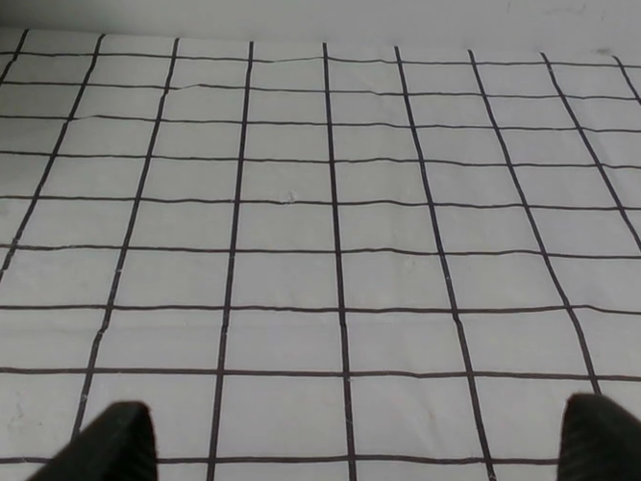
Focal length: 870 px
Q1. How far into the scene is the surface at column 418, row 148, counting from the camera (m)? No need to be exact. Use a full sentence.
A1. Relative to the camera, the surface at column 418, row 148 sits at a depth of 0.47 m.

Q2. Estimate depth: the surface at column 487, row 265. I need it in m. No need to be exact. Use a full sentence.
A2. Seen from the camera, the surface at column 487, row 265 lies at a depth of 0.39 m.

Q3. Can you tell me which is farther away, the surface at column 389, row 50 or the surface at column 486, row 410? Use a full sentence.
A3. Of the surface at column 389, row 50 and the surface at column 486, row 410, the more distant from the viewpoint is the surface at column 389, row 50.

